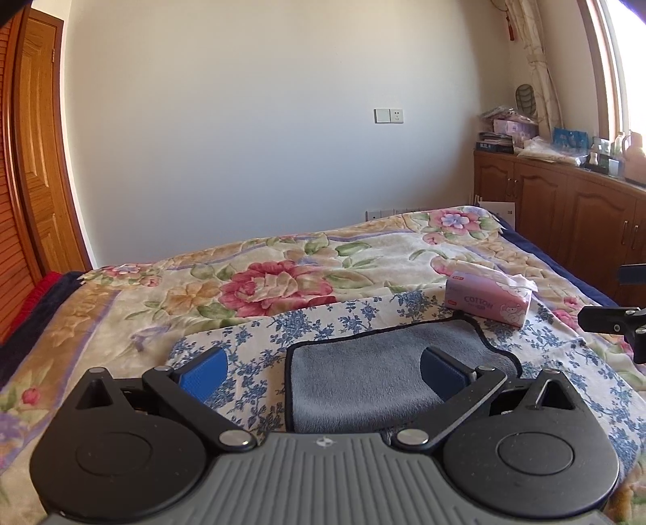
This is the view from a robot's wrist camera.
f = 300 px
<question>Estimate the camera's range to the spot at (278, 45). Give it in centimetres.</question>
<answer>125.0</answer>
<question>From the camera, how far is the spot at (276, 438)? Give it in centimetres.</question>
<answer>6.0</answer>
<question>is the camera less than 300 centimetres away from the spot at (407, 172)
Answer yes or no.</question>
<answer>yes</answer>
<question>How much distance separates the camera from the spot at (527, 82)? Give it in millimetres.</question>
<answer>1336</answer>
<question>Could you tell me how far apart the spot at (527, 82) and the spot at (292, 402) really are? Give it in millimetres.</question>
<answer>2248</answer>
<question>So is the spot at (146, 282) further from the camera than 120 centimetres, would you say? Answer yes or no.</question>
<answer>no</answer>
